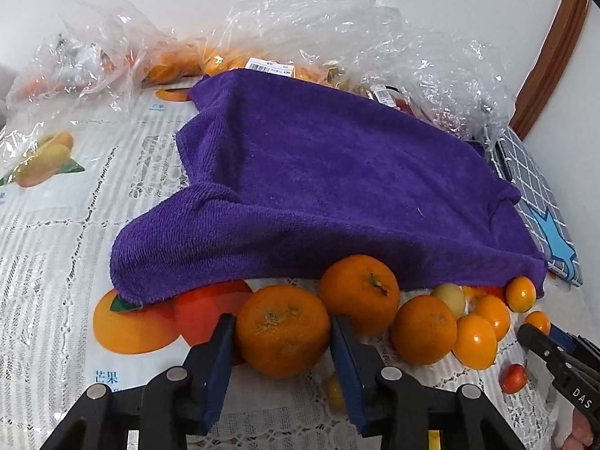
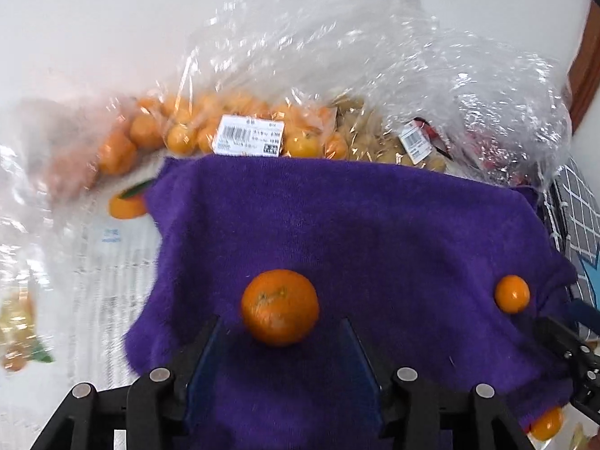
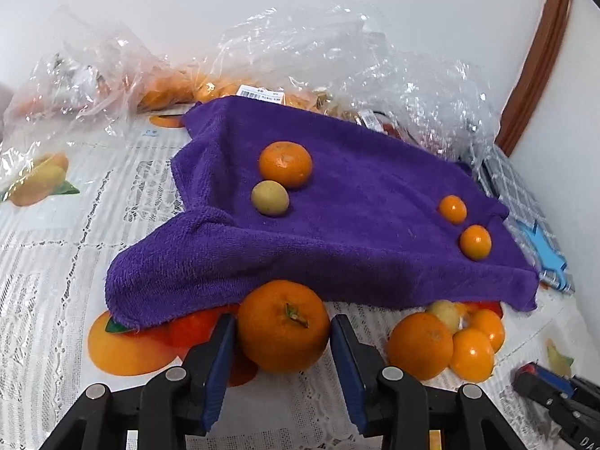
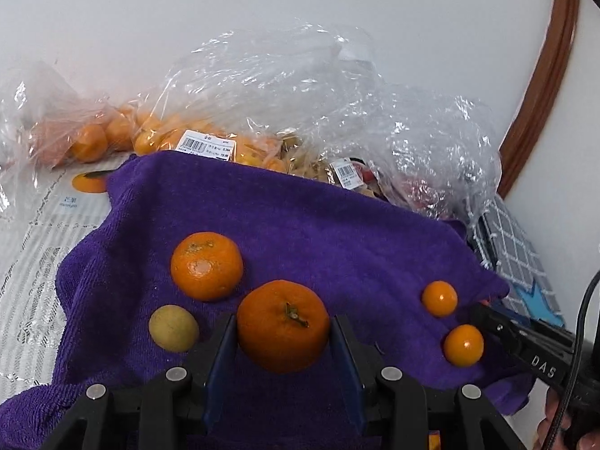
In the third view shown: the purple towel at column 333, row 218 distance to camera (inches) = 8.3
